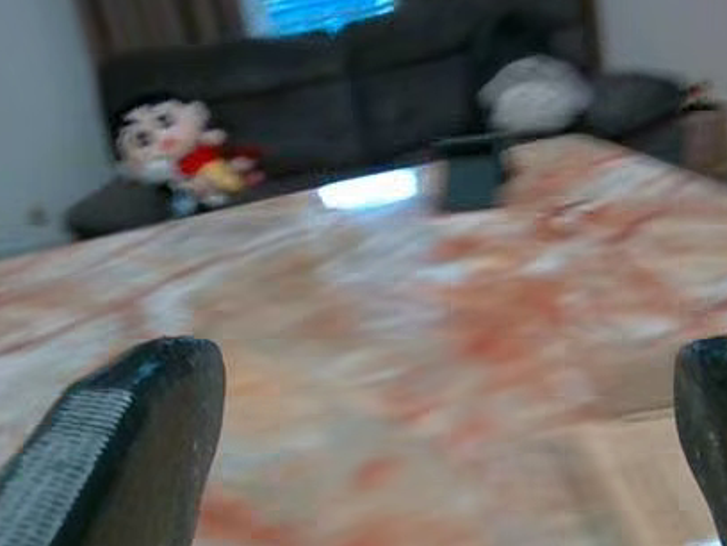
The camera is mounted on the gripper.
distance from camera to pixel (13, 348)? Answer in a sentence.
From the viewpoint of this photo, pixel (13, 348) is 62.0 centimetres away.

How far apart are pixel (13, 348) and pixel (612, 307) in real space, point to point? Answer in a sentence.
The actual distance between pixel (13, 348) and pixel (612, 307) is close to 48.8 centimetres.

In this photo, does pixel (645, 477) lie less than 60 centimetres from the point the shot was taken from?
yes

